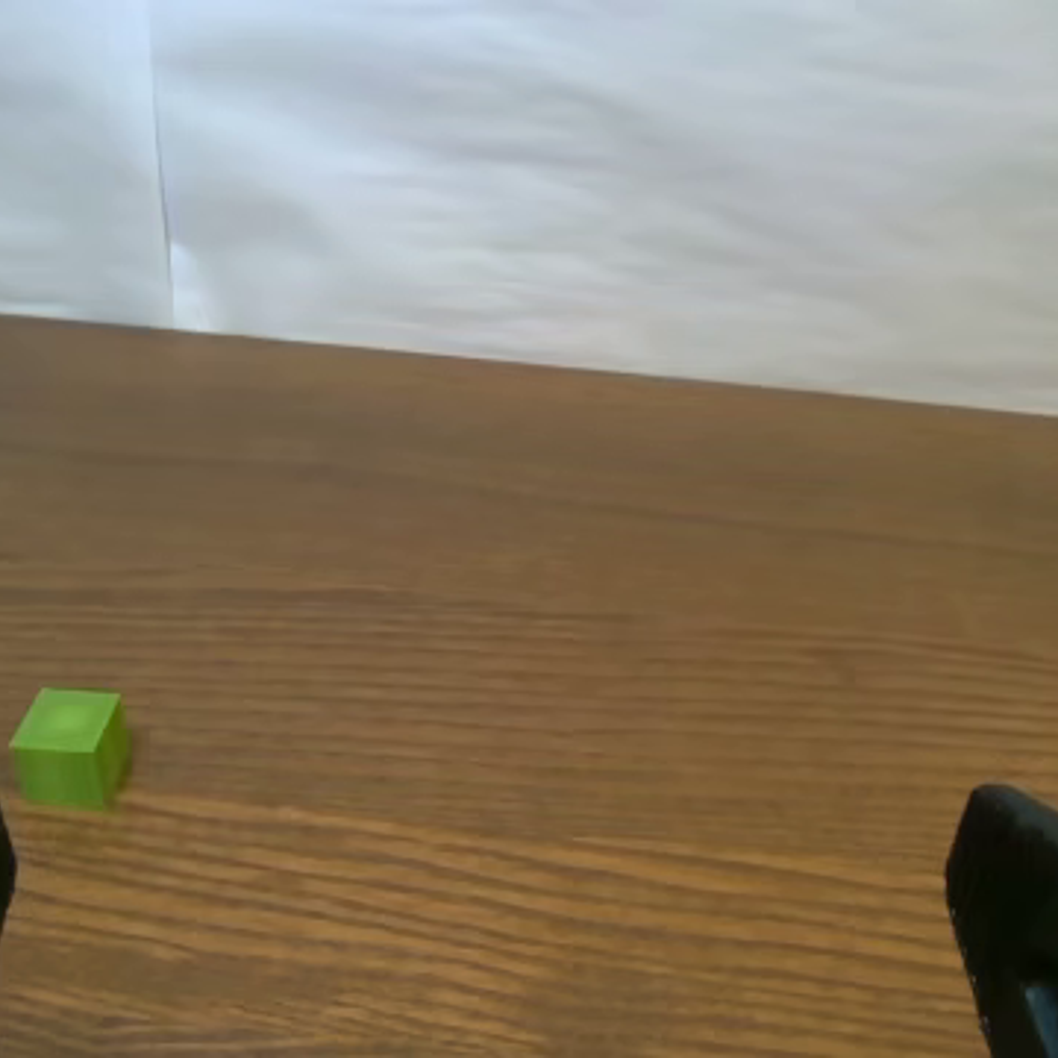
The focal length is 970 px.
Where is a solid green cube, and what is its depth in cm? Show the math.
Position in the image: (72, 745)
Opposite edges: (13, 747), (127, 747)
Size in pixels = 127 − 13 = 114 px
Real size ≈ 3.4 cm
Depth = focal length × real size / size in pixels = 970 × 3.4 / 114 = 28.9 cm
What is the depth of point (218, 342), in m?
0.631
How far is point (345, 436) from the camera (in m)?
0.534
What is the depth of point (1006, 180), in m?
0.556
